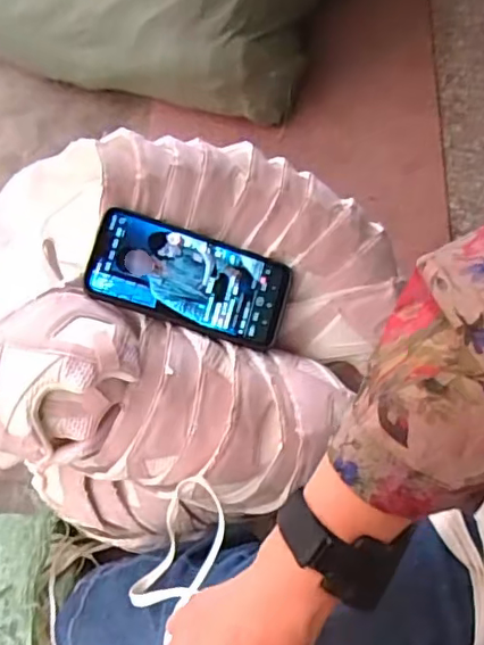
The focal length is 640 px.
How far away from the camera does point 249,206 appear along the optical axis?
0.56 metres

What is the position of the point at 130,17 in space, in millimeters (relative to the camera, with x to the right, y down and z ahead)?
(-171, -457, 1010)

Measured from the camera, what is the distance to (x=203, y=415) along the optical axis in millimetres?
485

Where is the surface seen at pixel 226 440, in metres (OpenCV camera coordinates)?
(-0.012, 0.092, 0.478)

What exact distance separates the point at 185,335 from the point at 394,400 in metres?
0.26

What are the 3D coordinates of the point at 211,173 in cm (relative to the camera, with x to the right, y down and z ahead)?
(-2.6, -12.5, 56.2)

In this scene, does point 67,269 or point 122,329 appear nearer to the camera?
point 122,329

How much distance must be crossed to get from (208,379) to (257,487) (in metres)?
0.10

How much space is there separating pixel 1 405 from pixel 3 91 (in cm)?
97.8

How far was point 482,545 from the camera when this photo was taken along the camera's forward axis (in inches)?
15.06

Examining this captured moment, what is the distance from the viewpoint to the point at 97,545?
0.76 m

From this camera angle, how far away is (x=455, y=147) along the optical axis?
1.14 meters

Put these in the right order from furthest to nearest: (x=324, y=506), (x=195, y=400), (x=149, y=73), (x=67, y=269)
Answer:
(x=149, y=73)
(x=67, y=269)
(x=195, y=400)
(x=324, y=506)

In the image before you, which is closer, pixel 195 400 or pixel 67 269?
pixel 195 400

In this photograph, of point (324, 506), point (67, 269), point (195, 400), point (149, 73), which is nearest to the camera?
point (324, 506)

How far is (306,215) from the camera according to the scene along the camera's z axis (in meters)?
0.56

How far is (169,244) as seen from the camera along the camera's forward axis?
53.9 centimetres

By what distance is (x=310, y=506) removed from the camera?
0.32 meters

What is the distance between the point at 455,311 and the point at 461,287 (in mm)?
13

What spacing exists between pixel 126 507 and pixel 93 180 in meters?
0.33

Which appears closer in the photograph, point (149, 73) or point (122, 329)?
point (122, 329)

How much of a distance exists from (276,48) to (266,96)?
2.89 inches

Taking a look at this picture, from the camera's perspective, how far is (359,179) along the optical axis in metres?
1.09
